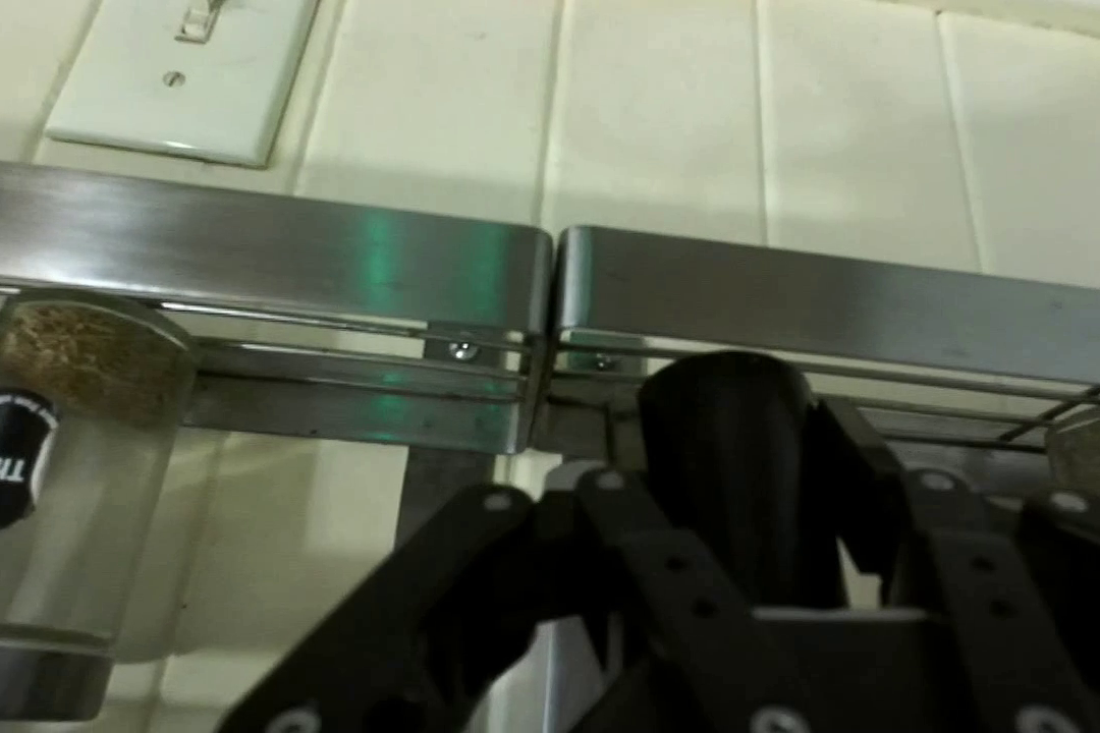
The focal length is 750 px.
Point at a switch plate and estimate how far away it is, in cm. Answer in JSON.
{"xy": [163, 95], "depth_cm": 25.2}
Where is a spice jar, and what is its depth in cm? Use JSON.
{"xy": [50, 456], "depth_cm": 15.5}
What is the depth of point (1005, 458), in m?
0.241
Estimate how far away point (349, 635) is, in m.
0.089
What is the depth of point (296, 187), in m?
0.250
